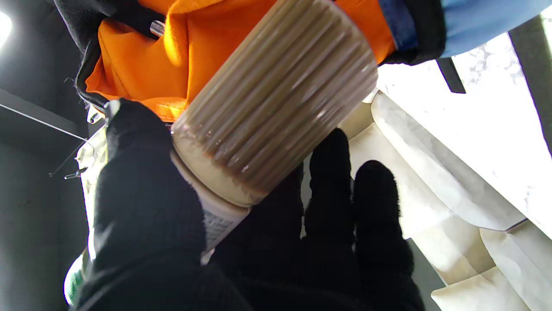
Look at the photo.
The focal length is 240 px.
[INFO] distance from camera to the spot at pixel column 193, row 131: 9.7 centimeters
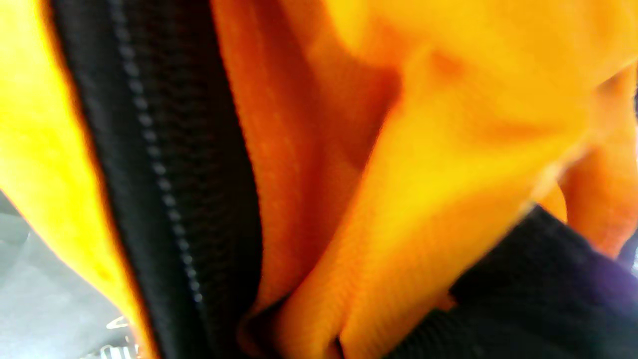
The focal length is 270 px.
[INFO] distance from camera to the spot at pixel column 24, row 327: 43.7 centimeters
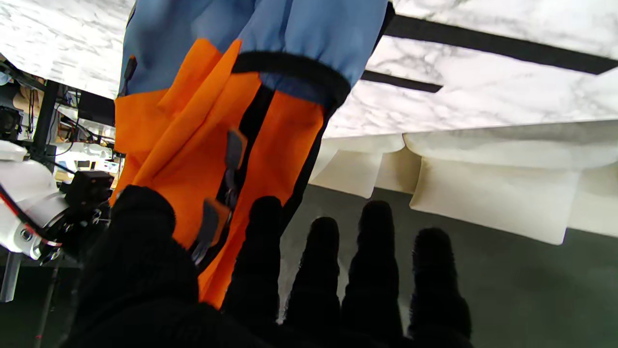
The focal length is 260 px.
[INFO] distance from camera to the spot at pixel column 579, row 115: 31.9 centimeters
